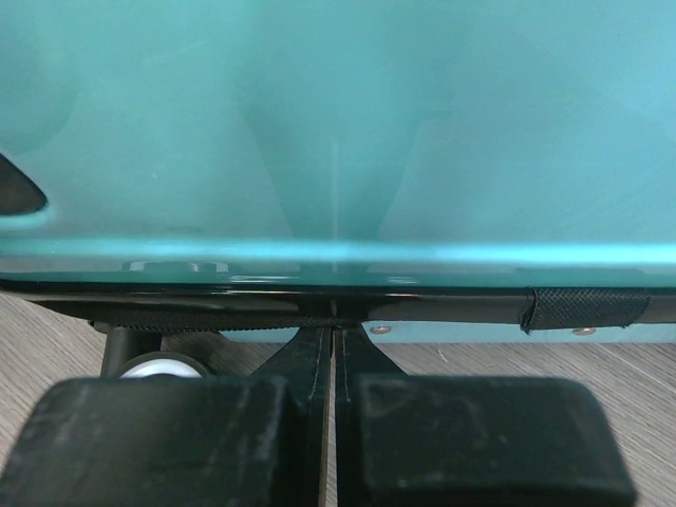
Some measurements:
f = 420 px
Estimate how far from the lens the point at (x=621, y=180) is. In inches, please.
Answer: About 3.0 in.
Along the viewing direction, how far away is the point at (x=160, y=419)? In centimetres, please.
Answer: About 3.2 cm.
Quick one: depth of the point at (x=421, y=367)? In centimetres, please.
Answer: About 22.9 cm.
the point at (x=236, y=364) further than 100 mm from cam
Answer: Yes.
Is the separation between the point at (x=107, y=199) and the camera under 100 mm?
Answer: Yes.
